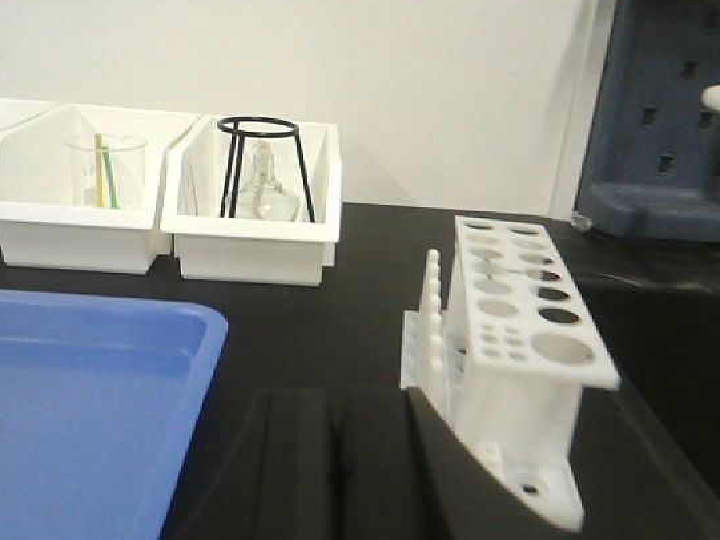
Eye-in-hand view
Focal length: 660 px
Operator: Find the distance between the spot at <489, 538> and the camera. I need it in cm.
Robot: ~7.3 centimeters
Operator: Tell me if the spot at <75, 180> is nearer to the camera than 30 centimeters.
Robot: no
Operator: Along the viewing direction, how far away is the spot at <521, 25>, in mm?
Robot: ~785 millimeters
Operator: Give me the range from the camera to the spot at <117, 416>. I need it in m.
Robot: ~0.401 meters
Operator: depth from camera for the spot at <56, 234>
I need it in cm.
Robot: ~57.1 centimeters
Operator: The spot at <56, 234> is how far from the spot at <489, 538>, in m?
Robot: ~0.575 meters
